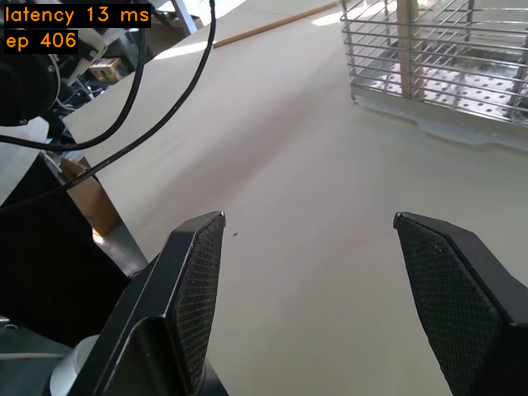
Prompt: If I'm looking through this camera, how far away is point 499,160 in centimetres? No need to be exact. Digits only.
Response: 23

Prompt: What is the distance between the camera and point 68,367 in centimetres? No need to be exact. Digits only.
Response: 38

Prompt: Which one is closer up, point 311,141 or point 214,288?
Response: point 214,288

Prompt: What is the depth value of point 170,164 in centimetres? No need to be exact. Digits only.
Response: 38

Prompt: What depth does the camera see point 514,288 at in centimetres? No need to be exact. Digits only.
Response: 6

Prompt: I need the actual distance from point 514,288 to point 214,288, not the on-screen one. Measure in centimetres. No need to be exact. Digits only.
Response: 7

